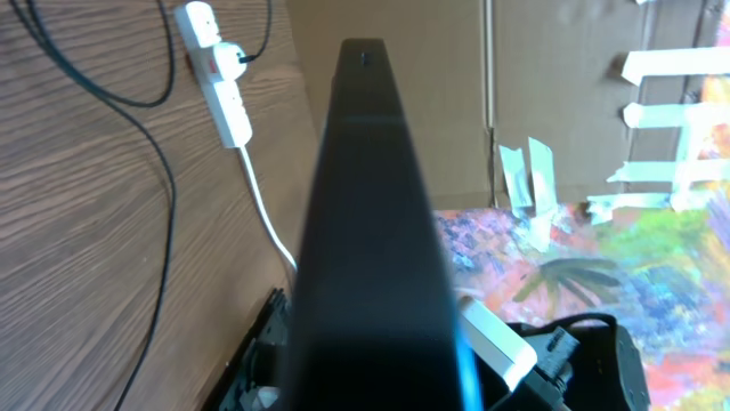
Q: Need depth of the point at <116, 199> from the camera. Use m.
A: 0.398 meters
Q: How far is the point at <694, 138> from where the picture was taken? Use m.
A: 0.825 meters
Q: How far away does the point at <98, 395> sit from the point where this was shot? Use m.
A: 0.363 meters
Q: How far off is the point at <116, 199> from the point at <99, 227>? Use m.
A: 0.037 meters
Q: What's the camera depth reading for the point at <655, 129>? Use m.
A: 0.830 meters
